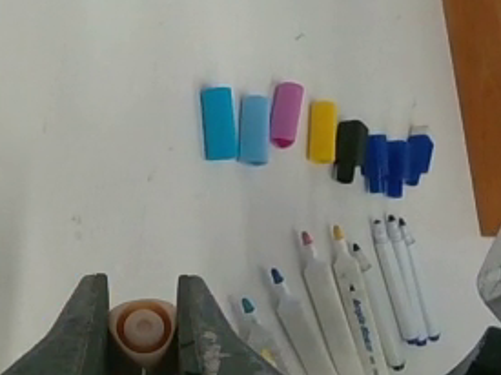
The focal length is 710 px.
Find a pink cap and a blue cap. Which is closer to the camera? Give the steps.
Pink cap: pixel (286, 95), depth ≈ 33.7 cm
Blue cap: pixel (219, 119), depth ≈ 29.6 cm
Compare the depths: 29.6 < 33.7
Closer: blue cap
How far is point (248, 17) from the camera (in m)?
0.33
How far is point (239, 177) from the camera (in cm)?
31.5
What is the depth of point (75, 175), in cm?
24.7
